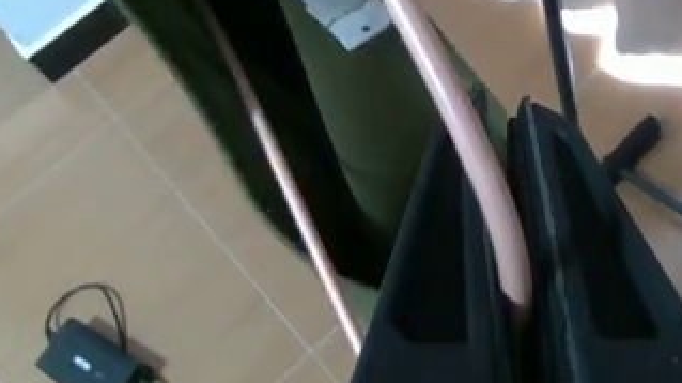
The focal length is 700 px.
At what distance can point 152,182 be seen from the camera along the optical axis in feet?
4.93

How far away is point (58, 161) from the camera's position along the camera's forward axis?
1646 millimetres

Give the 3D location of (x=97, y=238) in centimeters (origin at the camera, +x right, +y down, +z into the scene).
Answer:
(-47.7, 9.2, 149.2)

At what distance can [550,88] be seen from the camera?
1.22m

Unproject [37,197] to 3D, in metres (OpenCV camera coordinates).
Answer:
(-0.642, 0.011, 1.620)

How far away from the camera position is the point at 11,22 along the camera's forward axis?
5.634 ft

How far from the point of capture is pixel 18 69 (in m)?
1.88

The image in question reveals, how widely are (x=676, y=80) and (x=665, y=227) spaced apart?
0.829 ft

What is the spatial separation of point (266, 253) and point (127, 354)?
28.4cm

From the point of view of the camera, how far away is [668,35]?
39.85 inches

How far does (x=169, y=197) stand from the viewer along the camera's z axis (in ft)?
4.80

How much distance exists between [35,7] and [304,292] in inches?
39.93

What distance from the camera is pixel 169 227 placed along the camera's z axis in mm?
1427

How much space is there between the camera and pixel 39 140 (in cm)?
171.0

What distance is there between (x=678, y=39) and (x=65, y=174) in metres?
1.28

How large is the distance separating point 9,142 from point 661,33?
145.9 centimetres

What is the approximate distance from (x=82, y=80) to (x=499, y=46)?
101.3 cm

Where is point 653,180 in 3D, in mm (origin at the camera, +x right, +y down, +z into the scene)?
(503, -15, 1069)
